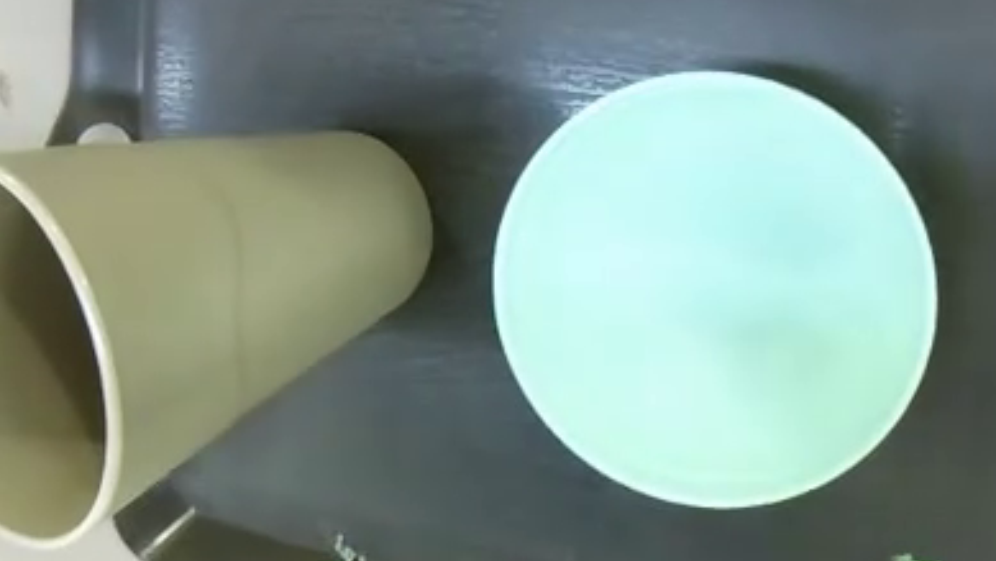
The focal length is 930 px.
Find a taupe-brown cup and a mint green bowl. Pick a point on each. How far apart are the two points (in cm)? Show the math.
Taupe-brown cup: pixel (119, 326), depth ~ 15.7 cm
Mint green bowl: pixel (710, 288), depth ~ 27.7 cm
Offset across the image ~ 12.2 cm
Depth offset = 27.7 - 15.7 = 12.0 cm
Total distance = sqrt(offset across the image**2 + depth offset**2) = sqrt(12.2**2 + 12.0**2) = 17.1 cm
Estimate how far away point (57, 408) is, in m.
0.222
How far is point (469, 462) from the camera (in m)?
0.329
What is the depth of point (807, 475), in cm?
23.9
